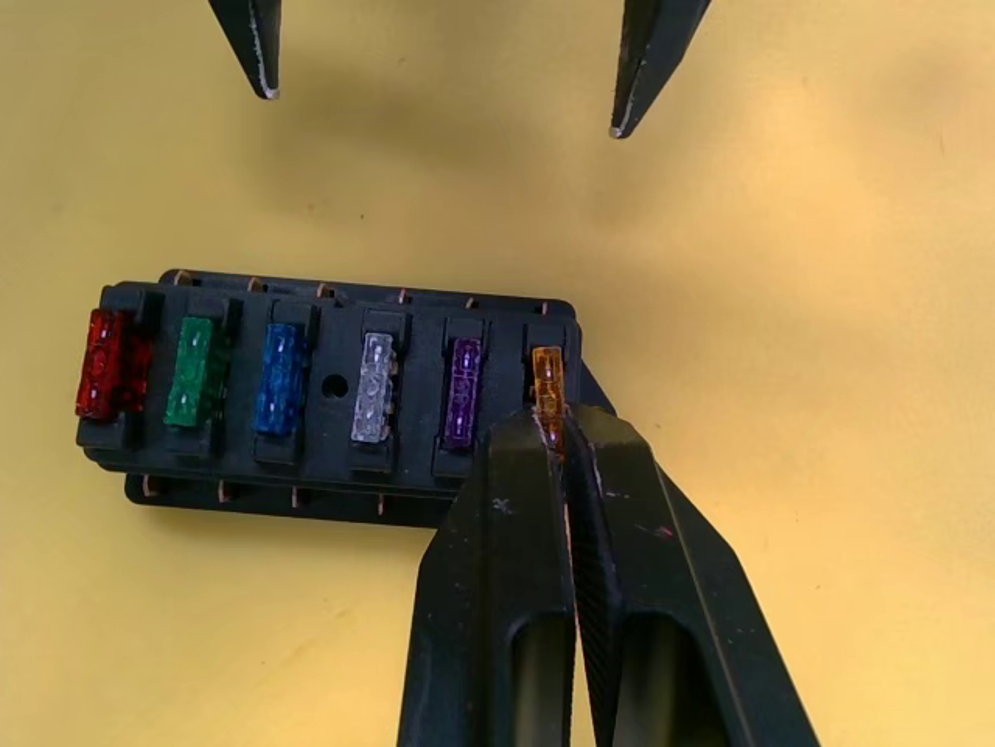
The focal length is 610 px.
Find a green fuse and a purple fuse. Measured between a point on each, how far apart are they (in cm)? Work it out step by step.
Green fuse: at (202, 350), depth ≈ 10.0 cm
Purple fuse: at (464, 374), depth ≈ 10.3 cm
Difference in the image plane ≈ 4.3 cm
Depth difference = 10.3 − 10.0 = 0.3 cm
Distance = √(difference in the image plane² + depth difference²) = √(4.3² + 0.3²) = 4.3 cm
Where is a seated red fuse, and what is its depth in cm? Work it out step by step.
Position in the image: (118, 350)
Edges: (107, 419), (125, 311)
Apparent size = √((125 − 107)² + (419 − 311)²) = 109 px
Actual size ≈ 1.8 cm
Depth = focal length × actual size ÷ apparent size = 610 × 1.8 ÷ 109 = 10.1 cm
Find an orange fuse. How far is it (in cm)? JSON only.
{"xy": [548, 358], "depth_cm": 10.5}
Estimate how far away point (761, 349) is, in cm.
13.5
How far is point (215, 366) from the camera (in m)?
0.102
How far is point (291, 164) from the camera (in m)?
0.139
